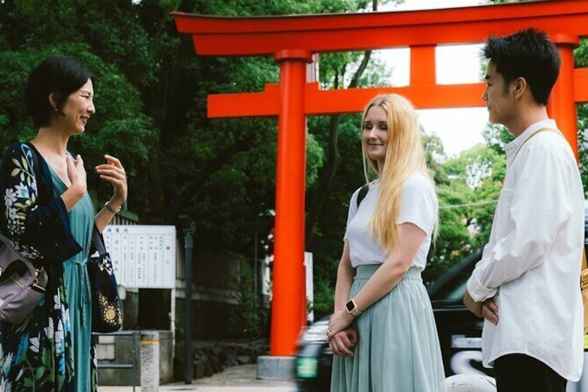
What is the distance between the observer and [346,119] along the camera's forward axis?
923 inches

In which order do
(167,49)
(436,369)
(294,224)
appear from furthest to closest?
(167,49) > (294,224) > (436,369)

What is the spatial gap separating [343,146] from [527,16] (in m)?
11.3

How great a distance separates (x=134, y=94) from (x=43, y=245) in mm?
11192

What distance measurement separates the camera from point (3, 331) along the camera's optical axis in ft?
9.61

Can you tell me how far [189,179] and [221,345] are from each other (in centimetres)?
368

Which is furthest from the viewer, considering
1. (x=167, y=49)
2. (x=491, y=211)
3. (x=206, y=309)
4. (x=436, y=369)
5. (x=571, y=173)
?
(x=491, y=211)

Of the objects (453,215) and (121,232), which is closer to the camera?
(121,232)

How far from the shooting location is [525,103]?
286cm

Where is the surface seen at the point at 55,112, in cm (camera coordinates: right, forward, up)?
(-88, 319, 31)

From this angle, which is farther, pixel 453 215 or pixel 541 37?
pixel 453 215

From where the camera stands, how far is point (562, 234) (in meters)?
2.67

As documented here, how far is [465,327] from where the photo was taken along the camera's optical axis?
587 centimetres

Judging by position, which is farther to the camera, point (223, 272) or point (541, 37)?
point (223, 272)

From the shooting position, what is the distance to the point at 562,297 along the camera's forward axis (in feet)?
8.72

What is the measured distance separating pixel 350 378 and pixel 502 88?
1.27 metres

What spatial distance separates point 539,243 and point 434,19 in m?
11.0

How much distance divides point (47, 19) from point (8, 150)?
12278 millimetres

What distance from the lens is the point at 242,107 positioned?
44.5 ft

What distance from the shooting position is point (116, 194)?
11.0 feet

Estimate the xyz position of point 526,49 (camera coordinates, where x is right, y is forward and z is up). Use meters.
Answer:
(0.77, 2.84, 0.48)

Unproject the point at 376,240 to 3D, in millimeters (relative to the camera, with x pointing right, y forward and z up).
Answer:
(318, 3312, -172)

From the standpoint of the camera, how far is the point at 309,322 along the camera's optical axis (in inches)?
729
